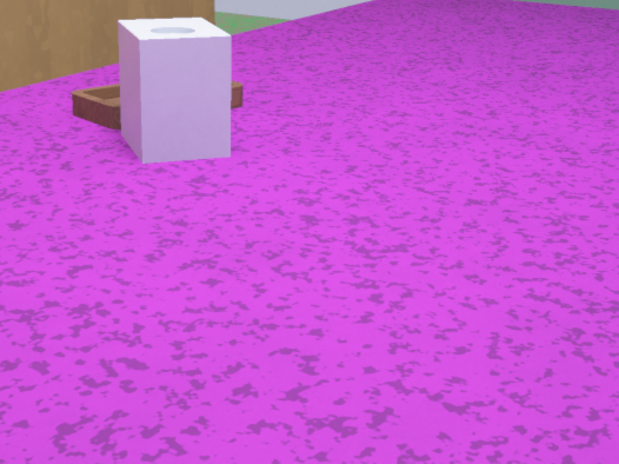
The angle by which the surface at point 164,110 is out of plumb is 0°.
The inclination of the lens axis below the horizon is 21°.
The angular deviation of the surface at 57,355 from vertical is 90°.
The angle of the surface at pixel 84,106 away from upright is 0°.
